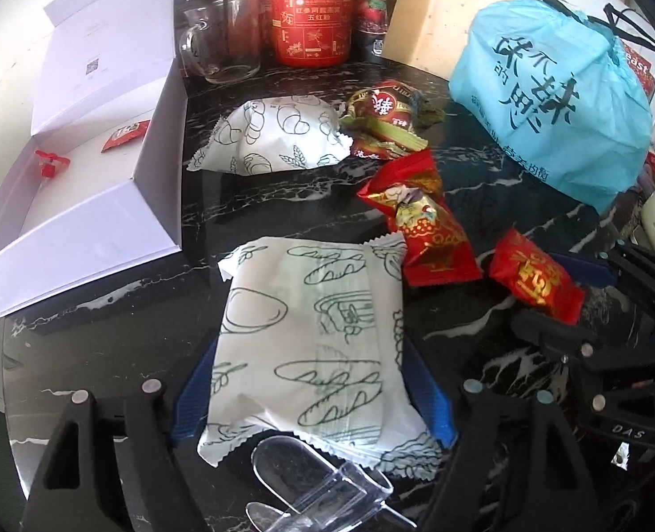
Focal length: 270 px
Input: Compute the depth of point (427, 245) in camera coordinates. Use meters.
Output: approximately 0.122 meters
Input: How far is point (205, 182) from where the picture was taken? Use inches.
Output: approximately 6.7 inches
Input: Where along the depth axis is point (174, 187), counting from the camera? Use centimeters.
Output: approximately 15.6 centimeters
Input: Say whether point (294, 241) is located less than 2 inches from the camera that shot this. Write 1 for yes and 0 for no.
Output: 0
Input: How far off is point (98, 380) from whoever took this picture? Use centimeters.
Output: approximately 10.2 centimeters
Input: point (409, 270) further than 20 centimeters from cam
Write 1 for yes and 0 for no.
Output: 0
